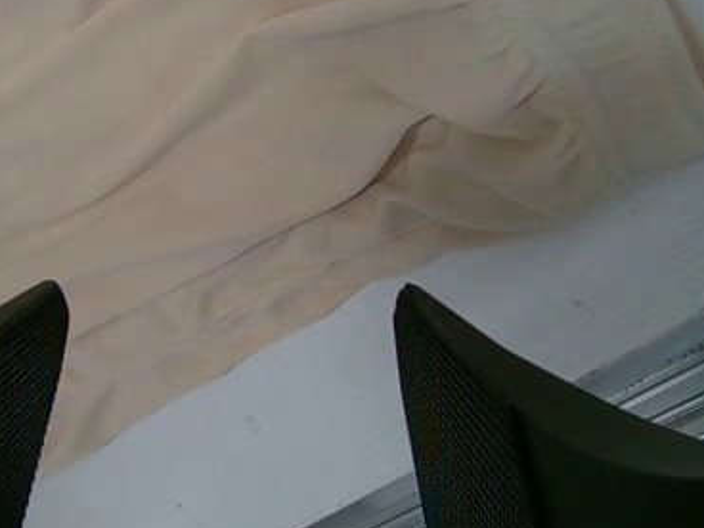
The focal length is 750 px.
depth reading for the spot at pixel x=35, y=132 ... 27.9 cm
the spot at pixel x=173, y=354 camera depth ... 31.5 cm
farther item, the spot at pixel x=375, y=410 vs the spot at pixel x=412, y=203 ... the spot at pixel x=375, y=410
measured depth of the spot at pixel x=525, y=104 ... 20.5 cm
lens-to-spot at pixel x=647, y=77 distance ... 19.2 cm
